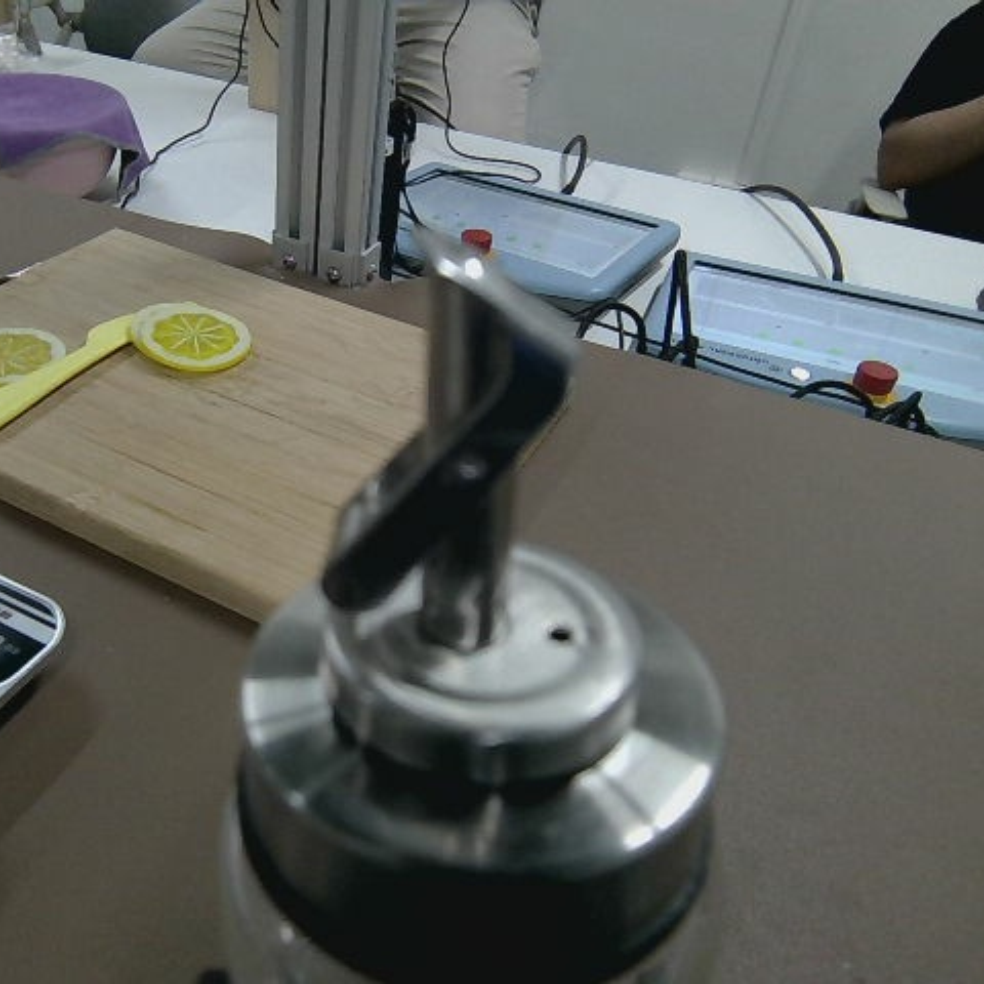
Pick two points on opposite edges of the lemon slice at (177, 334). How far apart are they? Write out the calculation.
Real size ≈ 6.6 cm
Opposite edges: (134, 321), (247, 355)
Size in pixels = √((247 - 134)² + (355 - 321)²) = 118 px
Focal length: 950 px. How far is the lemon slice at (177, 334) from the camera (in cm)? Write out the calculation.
Depth = focal length × real size / size in pixels = 950 × 6.6 / 118 = 53.1 cm
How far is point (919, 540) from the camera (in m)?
0.451
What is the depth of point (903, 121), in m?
1.533
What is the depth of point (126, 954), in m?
0.272
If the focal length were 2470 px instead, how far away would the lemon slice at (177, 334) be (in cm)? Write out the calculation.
Depth = focal length × real size / size in pixels = 2470 × 6.6 / 118 = 138.2 cm
